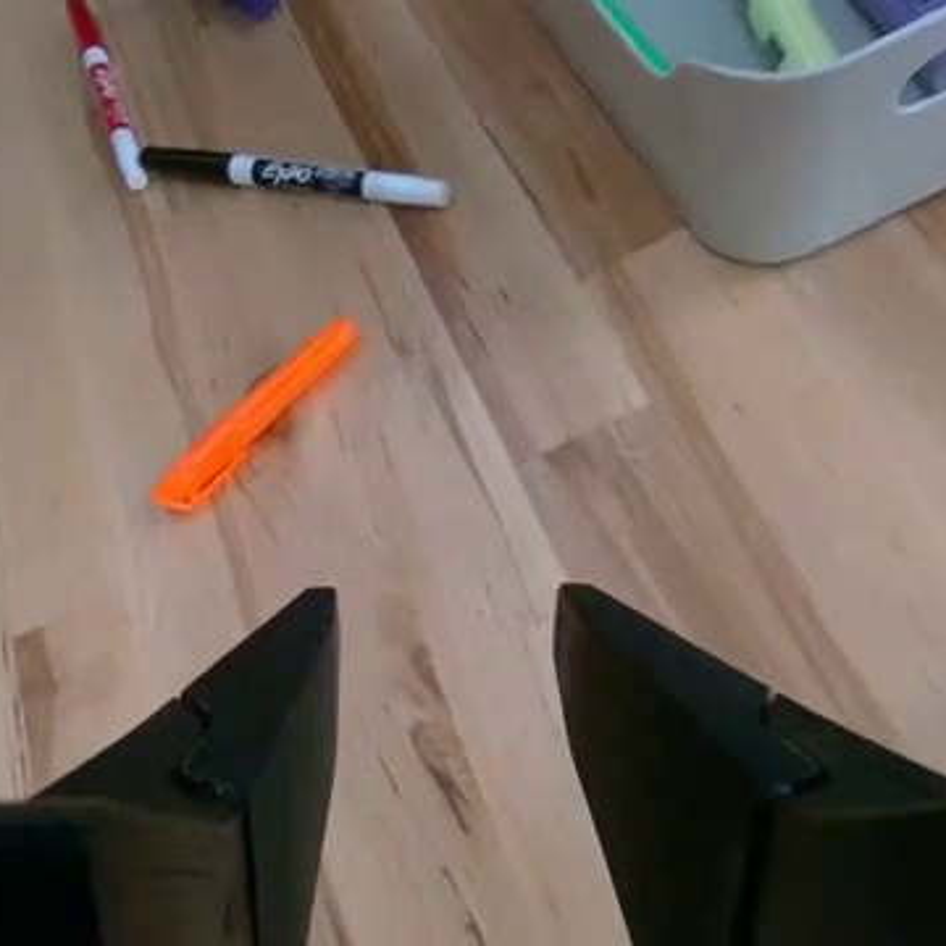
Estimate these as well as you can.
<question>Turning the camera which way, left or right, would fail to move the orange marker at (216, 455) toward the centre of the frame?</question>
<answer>Right</answer>
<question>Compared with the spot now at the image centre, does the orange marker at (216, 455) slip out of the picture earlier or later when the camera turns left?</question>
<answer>Later</answer>
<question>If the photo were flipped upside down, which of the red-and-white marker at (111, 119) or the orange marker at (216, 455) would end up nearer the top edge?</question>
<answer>The orange marker</answer>
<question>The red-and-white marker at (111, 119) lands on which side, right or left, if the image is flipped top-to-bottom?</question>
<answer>Left</answer>
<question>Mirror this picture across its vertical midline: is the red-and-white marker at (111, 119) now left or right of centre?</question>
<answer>Right</answer>
